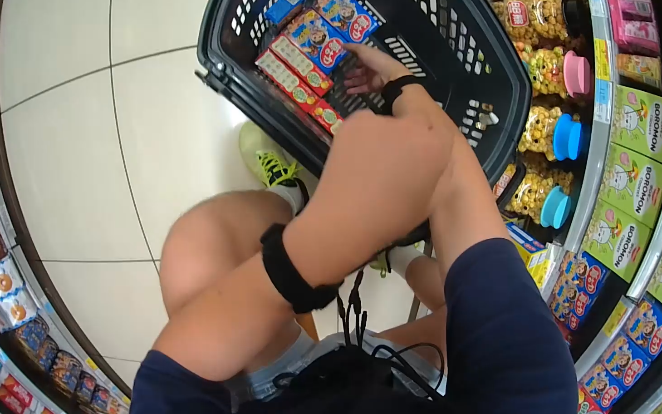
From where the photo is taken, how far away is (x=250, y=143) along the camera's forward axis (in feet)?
2.098

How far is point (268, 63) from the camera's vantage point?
48.5 centimetres

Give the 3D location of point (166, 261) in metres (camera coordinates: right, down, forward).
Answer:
(-0.174, 0.062, 0.256)

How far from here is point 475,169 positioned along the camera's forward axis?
0.279 metres

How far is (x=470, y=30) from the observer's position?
0.347 m

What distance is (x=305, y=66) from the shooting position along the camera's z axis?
1.641 feet

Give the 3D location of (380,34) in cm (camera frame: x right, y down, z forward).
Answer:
(12.6, -41.4, 57.5)

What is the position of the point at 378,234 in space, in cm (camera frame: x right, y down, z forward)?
(3.1, 1.8, 18.2)

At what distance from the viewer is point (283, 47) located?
0.478 metres

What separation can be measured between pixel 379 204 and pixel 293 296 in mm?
87

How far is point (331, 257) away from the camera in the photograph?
0.176m

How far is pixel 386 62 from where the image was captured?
402 millimetres

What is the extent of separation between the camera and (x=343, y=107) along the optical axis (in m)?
0.643
